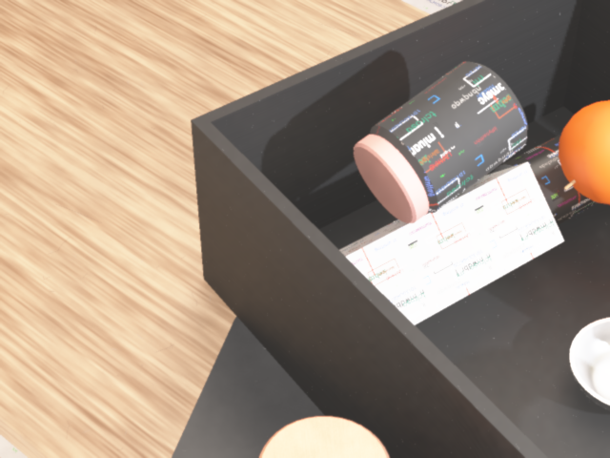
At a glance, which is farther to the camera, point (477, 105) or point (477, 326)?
point (477, 326)

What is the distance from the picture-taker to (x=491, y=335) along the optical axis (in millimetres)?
1024

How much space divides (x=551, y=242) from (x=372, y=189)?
0.488 feet

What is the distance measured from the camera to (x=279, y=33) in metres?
1.30

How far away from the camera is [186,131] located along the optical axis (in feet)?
3.94

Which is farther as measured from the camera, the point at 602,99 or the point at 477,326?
the point at 602,99

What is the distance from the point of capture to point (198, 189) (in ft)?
3.26

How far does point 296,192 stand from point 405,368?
0.889 feet

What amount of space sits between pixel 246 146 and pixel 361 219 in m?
0.17

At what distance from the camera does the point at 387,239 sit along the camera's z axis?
963 mm

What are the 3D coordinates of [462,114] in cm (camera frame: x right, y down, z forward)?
(11.3, -8.2, 94.1)

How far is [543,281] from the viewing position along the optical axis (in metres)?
1.06

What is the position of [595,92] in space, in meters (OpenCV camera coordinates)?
(0.260, -0.123, 1.174)

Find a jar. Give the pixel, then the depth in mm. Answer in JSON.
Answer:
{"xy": [441, 141], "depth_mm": 934}

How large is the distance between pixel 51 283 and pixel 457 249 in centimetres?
33.3

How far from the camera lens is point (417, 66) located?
3.459 ft

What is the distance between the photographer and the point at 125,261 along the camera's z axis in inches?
42.68
